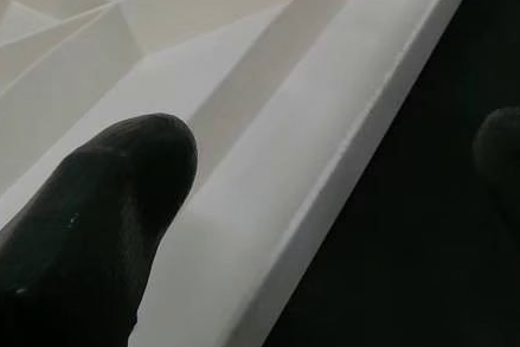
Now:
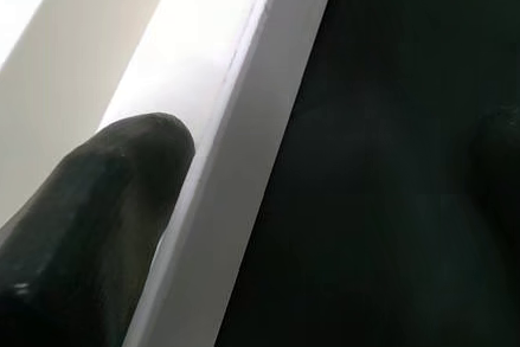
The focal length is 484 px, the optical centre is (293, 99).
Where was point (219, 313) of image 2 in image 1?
out of view
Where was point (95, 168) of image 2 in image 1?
on the gripper
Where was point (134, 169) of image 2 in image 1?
on the gripper
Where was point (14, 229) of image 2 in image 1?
on the gripper
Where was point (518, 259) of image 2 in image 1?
on the gripper
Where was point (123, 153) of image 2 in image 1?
on the gripper
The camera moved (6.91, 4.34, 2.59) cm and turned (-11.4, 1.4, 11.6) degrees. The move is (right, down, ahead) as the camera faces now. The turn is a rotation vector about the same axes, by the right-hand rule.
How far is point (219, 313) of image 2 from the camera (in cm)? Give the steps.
Same point in image 1: out of view, so can't triangulate
Estimated depth ≈ 9.2 cm
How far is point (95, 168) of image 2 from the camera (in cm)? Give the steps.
Same point in image 1: it moves with the camera, so can't triangulate
Estimated depth ≈ 6.7 cm
